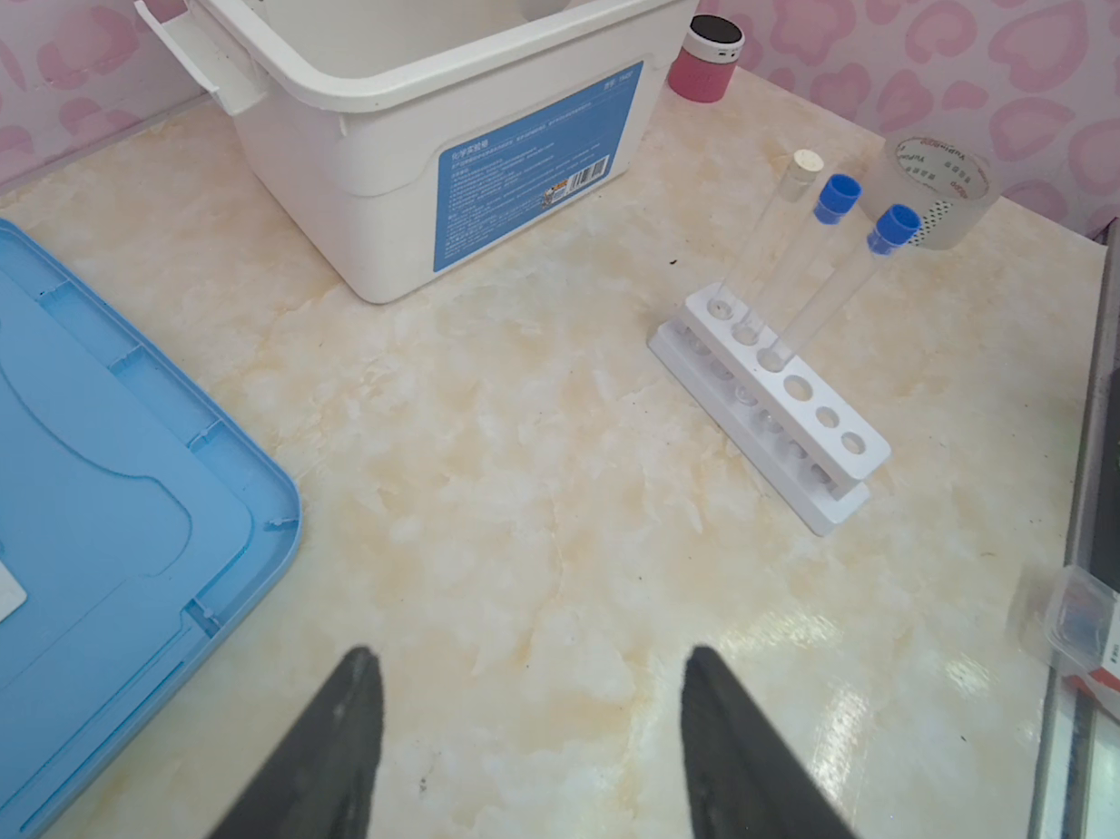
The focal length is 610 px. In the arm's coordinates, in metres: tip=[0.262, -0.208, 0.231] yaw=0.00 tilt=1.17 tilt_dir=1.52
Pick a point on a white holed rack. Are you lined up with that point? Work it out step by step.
White holed rack: pixel (800, 412)
Spot straight below the gripper: (463, 809)
Gap right in the image ≈ 0.182 m
Gap up in the image ≈ 0.169 m
Image right, in the arm's axes = (cos(yaw), sin(yaw)) = (cos(0.00), sin(0.00)) = (1.000, 0.000)
Image up, in the arm's axes = (-sin(yaw), cos(yaw)) = (0.000, 1.000)
Move = gap right × image right + gap up × image up = 0.182 × (1.000, 0.000) + 0.169 × (0.000, 1.000) = (0.182, 0.169) m
Goal = tip + move = (0.262, -0.208) + (0.182, 0.169) = (0.444, -0.039) m
Distance to move = √(0.182² + 0.169²) = 0.248 m
Lined up (within 0.02 m)? 0.248 ≥ 0.02, so no
